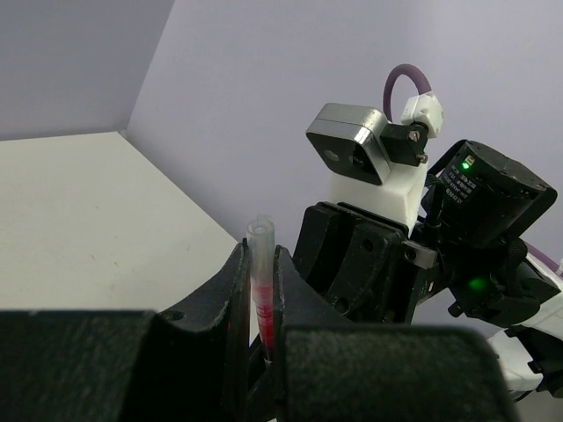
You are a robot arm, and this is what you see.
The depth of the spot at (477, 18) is 526 millimeters.
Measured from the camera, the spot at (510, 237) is 240 millimeters away.
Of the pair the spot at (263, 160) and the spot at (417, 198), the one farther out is the spot at (263, 160).
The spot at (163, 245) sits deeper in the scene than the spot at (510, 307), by 395 millimeters.
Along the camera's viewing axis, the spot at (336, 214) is 198 millimeters out.
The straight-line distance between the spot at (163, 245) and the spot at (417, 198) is 555 millimeters.
